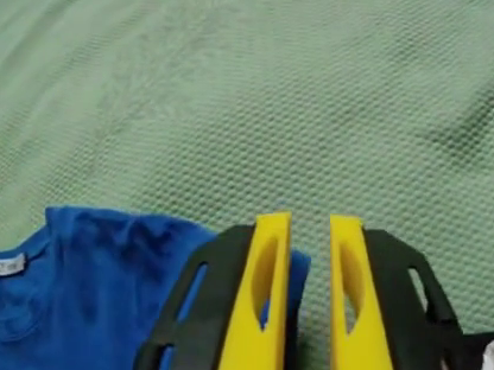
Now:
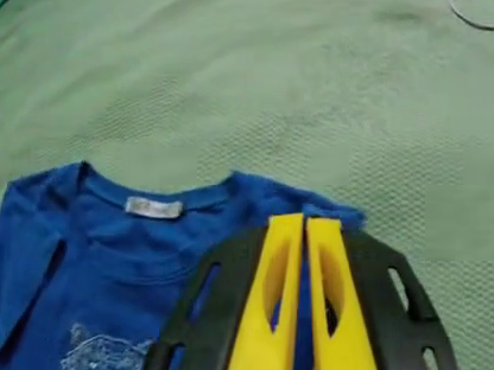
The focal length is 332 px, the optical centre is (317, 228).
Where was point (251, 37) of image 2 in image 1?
[73, 55]
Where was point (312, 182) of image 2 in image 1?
[118, 196]
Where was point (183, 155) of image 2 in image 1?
[23, 204]
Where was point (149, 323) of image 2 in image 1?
out of view
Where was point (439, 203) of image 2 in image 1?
[262, 173]
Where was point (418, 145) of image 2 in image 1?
[232, 109]
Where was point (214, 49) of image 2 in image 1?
[43, 82]
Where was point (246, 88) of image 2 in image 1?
[66, 113]
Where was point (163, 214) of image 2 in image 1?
[13, 269]
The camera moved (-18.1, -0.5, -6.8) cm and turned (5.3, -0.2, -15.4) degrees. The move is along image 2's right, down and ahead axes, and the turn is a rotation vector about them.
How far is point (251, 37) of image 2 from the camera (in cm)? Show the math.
In image 1: (73, 55)
Lens distortion: too large to triangulate
Depth ~ 47.4 cm
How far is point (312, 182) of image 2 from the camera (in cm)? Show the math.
In image 1: (118, 196)
Lens distortion: too large to triangulate
Depth ~ 37.9 cm
